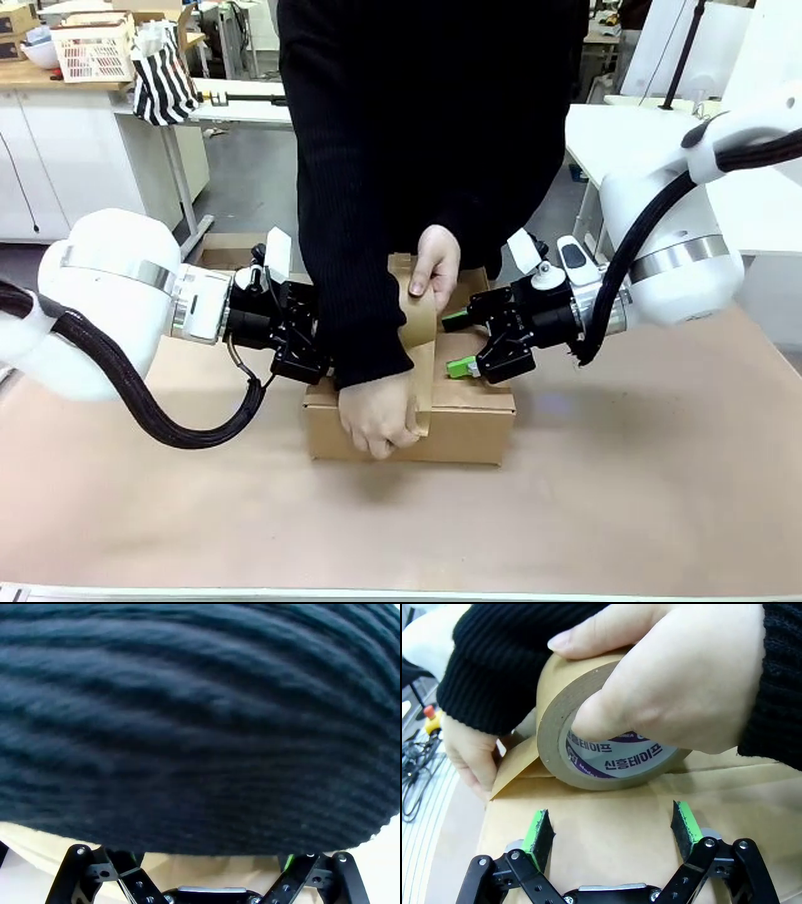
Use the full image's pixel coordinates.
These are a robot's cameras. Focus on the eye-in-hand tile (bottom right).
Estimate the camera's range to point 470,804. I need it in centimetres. The camera is 33.6cm from point 470,804.
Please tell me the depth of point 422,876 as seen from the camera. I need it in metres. Somewhere near 0.388m.
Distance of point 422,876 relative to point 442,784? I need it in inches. About 11.5in.
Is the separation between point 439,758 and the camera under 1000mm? yes
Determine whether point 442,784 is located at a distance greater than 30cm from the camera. yes
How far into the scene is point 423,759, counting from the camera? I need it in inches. Roughly 25.3in.
